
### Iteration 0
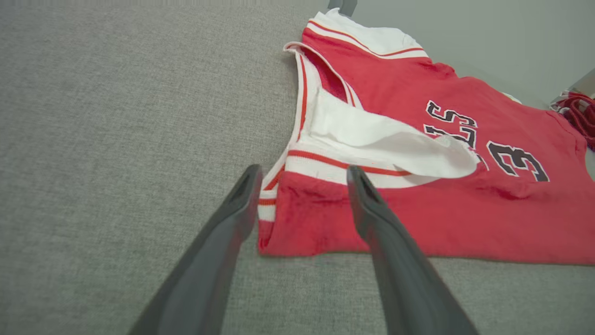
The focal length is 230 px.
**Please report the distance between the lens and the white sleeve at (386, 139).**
Close to 15.6 cm.

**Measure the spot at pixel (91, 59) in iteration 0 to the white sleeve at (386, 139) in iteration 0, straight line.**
About 21.0 cm, straight-line.


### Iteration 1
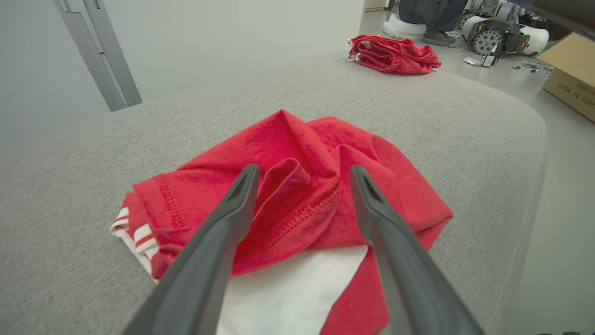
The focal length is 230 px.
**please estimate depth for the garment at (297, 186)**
Approximately 12.1 cm.

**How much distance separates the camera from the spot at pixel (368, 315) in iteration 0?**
Roughly 12.1 cm from the viewpoint.


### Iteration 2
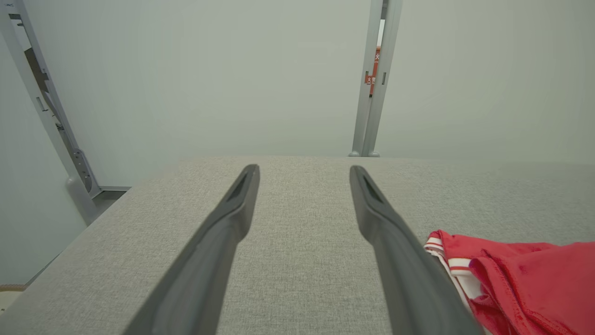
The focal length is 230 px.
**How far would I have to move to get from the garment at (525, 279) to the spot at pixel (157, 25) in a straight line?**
Roughly 88.1 cm.

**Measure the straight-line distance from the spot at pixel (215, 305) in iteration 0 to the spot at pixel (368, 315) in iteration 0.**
9.8 cm

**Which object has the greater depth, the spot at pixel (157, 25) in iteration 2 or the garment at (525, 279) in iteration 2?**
It would be the spot at pixel (157, 25) in iteration 2.


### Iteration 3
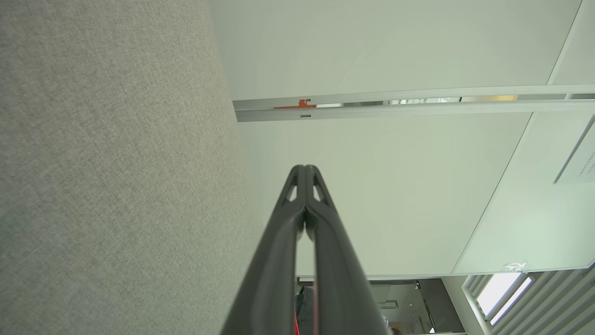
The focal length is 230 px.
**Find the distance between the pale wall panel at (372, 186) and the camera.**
About 89.9 cm.

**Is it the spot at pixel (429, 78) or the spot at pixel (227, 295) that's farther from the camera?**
The spot at pixel (429, 78) is the more distant one.

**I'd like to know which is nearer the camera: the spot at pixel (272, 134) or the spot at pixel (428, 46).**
Pretty sure it's the spot at pixel (428, 46).

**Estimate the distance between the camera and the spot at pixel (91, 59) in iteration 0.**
Approximately 14.8 cm.

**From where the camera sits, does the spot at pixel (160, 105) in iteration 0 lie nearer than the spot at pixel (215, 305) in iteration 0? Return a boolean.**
False

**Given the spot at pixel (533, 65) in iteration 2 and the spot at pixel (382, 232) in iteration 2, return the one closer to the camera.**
Should be the spot at pixel (382, 232) in iteration 2.

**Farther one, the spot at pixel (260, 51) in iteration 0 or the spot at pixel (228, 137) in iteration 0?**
I think the spot at pixel (260, 51) in iteration 0.

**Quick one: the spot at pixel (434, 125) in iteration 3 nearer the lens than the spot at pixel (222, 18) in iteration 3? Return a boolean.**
False

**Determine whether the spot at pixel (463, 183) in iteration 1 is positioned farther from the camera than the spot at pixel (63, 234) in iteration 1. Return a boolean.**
True

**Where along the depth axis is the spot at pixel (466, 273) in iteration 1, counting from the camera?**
About 16.8 cm.

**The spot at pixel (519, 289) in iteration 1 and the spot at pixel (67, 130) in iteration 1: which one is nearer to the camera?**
Pretty sure it's the spot at pixel (519, 289) in iteration 1.

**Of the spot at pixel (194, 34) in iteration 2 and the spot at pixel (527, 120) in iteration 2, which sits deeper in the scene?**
The spot at pixel (527, 120) in iteration 2 lies farther out.

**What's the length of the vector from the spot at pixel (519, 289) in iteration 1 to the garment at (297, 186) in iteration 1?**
It comes to 20.2 cm.

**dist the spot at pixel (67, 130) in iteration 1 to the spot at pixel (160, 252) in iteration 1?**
It comes to 28.4 cm.

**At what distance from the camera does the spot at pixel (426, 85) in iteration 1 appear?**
About 40.7 cm from the camera.

